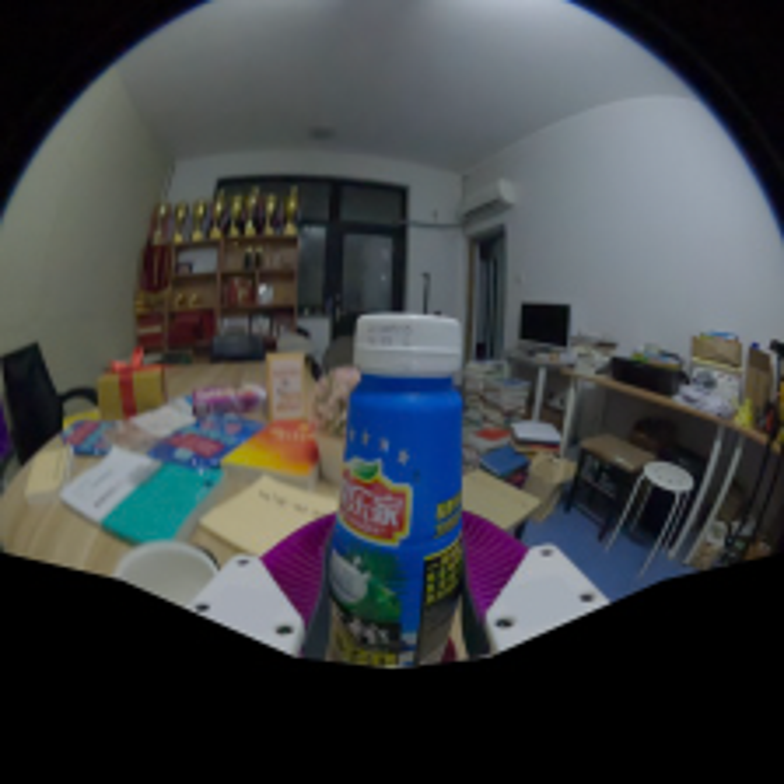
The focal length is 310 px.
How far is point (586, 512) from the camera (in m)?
1.409
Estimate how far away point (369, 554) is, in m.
0.087
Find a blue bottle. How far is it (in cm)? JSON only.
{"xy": [404, 474], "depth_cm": 8.5}
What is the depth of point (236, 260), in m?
2.657
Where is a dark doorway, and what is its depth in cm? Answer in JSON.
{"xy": [369, 264], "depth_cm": 330.2}
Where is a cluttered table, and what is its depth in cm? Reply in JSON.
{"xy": [194, 491], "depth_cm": 31.0}
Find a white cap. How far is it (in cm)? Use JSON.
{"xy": [407, 344], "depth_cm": 8.6}
